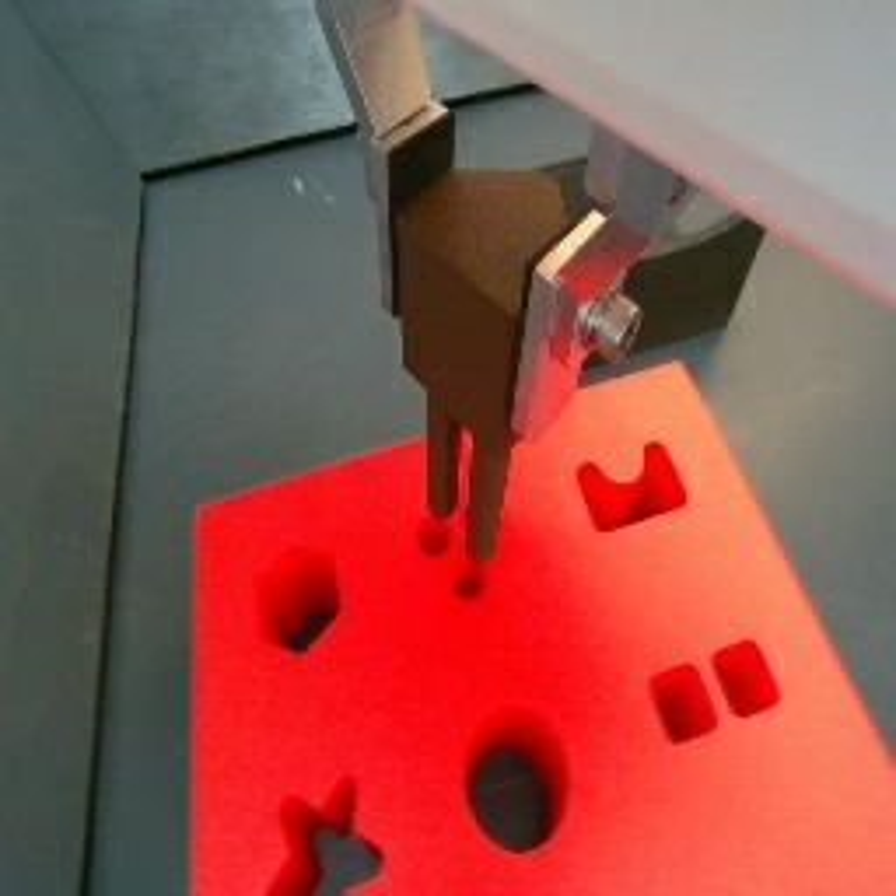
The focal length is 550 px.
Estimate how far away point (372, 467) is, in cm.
24.2
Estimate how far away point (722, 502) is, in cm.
22.7
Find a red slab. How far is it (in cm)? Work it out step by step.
Location: (687, 719)
Edge pixels: (197, 630), (824, 630)
Span in pixels = 824 - 197 = 627 px
True span ≈ 23.7 cm
Depth = focal length · true span / span in pixels = 550 · 23.7 / 627 = 20.8 cm
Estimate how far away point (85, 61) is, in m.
0.401
